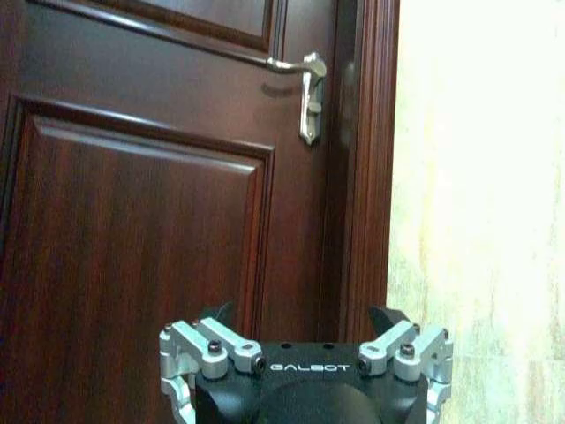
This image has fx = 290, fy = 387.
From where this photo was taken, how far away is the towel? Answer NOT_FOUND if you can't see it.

NOT_FOUND

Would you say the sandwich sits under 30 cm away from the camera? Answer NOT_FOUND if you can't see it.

NOT_FOUND

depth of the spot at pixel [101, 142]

50.6 cm

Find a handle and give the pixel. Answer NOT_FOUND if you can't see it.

[305, 87]

